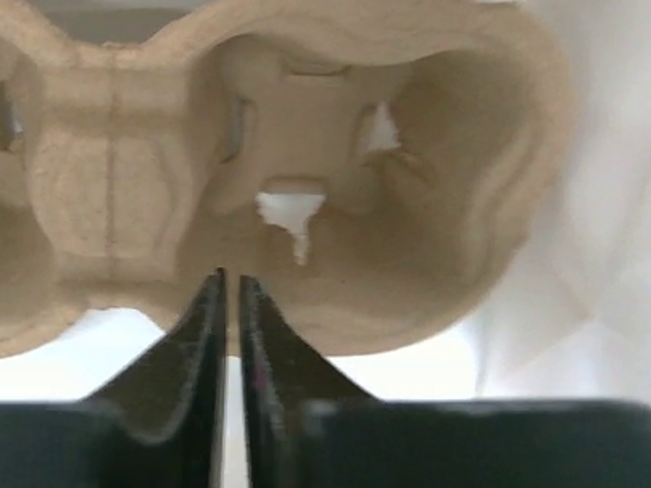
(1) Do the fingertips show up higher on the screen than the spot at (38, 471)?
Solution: Yes.
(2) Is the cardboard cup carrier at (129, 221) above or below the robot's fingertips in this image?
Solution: The cardboard cup carrier at (129, 221) appears above the robot's fingertips in the image.
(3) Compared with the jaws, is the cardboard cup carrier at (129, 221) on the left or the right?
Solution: Easy: left.
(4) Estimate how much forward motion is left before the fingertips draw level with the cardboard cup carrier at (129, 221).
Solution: 0.8 inches from the fingertips.
